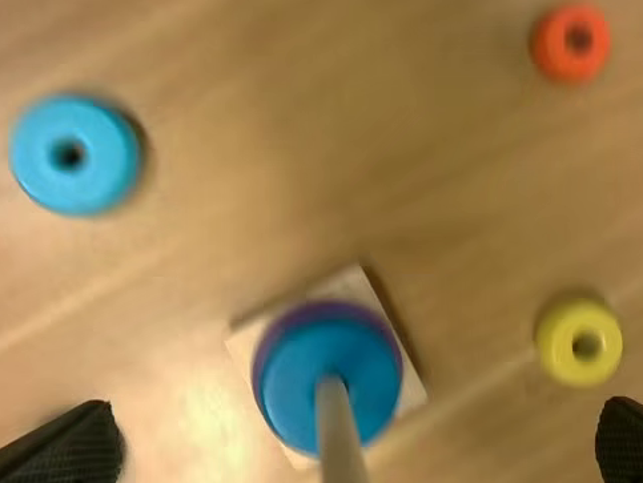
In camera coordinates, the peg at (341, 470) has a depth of 147 mm.
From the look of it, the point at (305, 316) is 256 mm from the camera.
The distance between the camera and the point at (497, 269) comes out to 303 mm.
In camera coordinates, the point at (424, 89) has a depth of 299 mm.
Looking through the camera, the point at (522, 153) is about 302 mm away.
